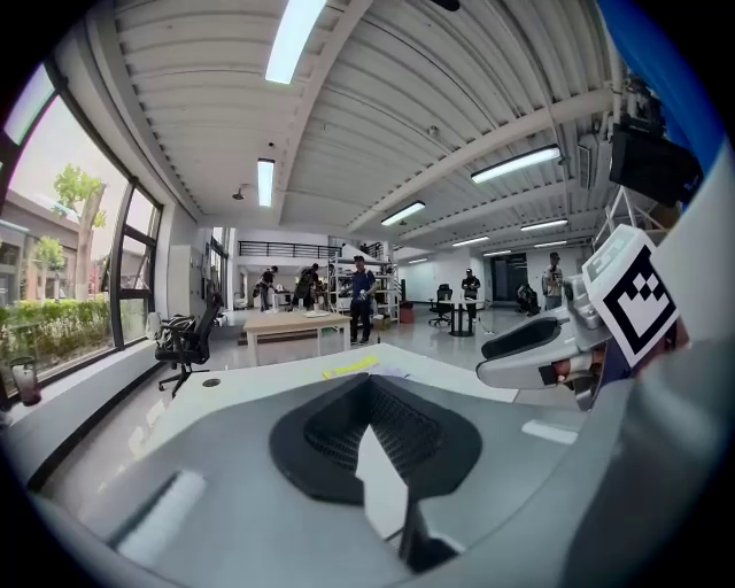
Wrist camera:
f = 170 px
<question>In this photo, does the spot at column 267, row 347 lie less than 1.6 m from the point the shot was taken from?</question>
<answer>no</answer>
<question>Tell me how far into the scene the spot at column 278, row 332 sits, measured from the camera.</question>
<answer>1.40 m from the camera.</answer>
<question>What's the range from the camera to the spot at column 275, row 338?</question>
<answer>I'd estimate 3.46 m.</answer>
